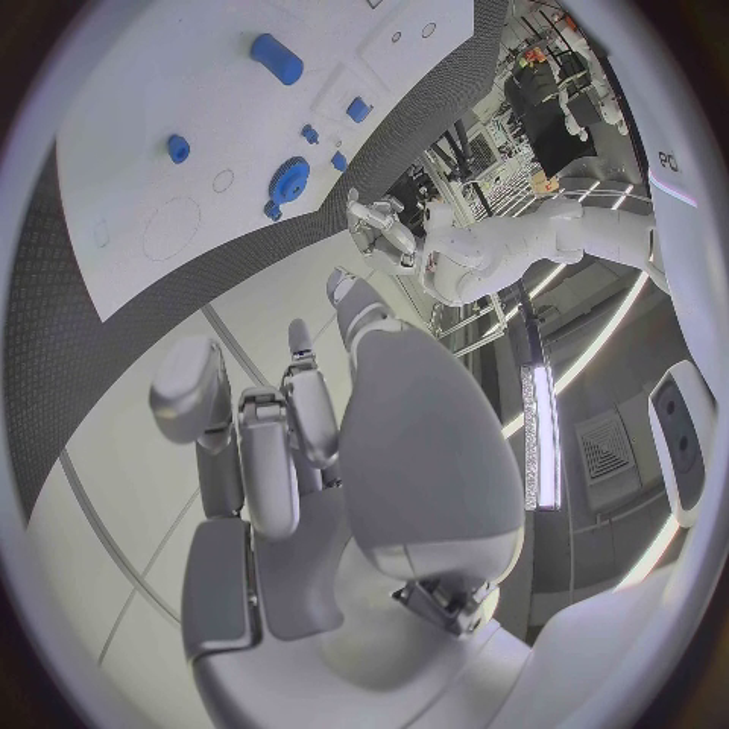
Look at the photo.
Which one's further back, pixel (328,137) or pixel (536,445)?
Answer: Pixel (536,445).
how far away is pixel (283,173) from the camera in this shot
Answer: 8.3 in.
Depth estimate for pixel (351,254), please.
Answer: 51.6 in.
